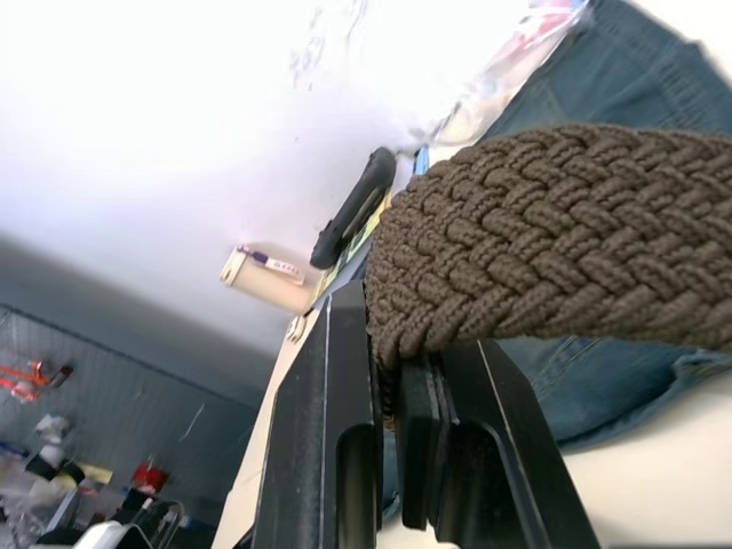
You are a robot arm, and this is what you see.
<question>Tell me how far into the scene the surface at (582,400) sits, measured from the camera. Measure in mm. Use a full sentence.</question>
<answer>The surface at (582,400) appears at a camera distance of 217 millimeters.</answer>
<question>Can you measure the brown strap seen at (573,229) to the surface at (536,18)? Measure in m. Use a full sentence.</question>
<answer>The brown strap seen at (573,229) and the surface at (536,18) sit about 0.453 meters from each other.</answer>
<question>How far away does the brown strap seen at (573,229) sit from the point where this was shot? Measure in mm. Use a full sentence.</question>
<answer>The distance from the camera to the brown strap seen at (573,229) is 61 millimeters.</answer>
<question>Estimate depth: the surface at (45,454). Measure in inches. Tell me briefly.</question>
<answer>The depth of the surface at (45,454) is 49.1 inches.</answer>
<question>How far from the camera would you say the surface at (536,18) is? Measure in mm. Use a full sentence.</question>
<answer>The z-distance from the camera to the surface at (536,18) is 424 millimeters.</answer>
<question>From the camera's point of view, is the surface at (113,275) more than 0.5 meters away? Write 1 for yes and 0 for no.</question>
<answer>1</answer>
